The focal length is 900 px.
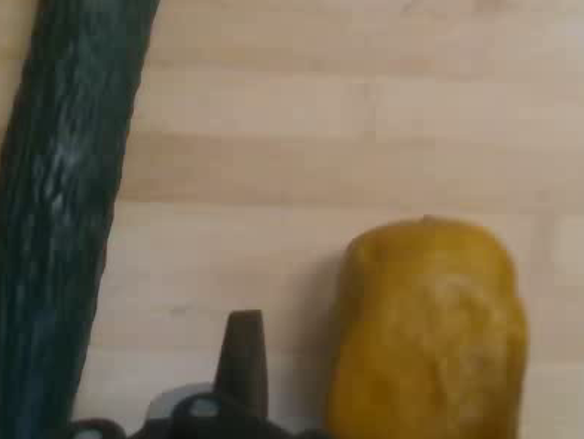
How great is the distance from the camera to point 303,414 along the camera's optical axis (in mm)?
259

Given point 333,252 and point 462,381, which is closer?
point 462,381

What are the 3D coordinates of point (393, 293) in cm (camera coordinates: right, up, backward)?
(2.4, -1.7, -21.1)

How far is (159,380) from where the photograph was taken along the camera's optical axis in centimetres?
25.8

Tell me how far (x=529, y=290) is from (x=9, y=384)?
150 millimetres

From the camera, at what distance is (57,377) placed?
23.8 centimetres

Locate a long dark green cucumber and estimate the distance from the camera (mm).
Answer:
(70, 194), 240 mm

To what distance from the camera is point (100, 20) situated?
248mm

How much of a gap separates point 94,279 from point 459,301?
0.327ft

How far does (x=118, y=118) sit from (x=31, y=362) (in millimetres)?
69

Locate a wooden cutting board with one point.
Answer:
(412,46)

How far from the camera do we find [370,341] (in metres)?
0.210

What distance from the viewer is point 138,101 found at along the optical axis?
10.77 inches

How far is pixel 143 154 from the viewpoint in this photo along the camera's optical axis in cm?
27.1

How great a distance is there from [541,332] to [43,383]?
0.468ft

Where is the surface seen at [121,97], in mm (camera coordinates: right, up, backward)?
(-48, 34, -251)

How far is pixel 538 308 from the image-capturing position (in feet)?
0.889
